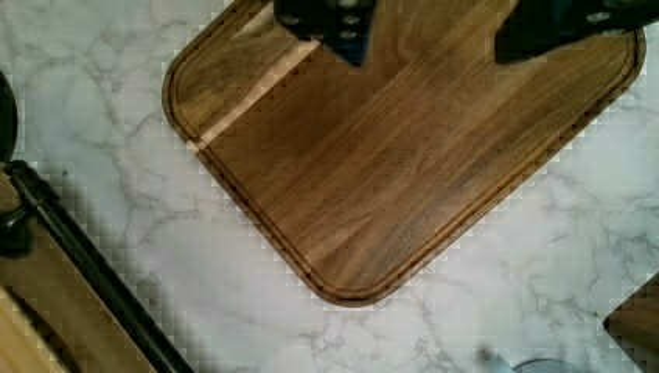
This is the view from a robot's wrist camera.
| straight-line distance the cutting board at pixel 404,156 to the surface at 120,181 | 11.3 inches |
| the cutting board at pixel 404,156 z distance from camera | 17.6 inches |
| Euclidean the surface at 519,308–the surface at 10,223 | 17.6 inches |
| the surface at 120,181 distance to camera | 19.2 inches |
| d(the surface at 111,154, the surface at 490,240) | 15.1 inches |
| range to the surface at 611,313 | 17.0 inches |
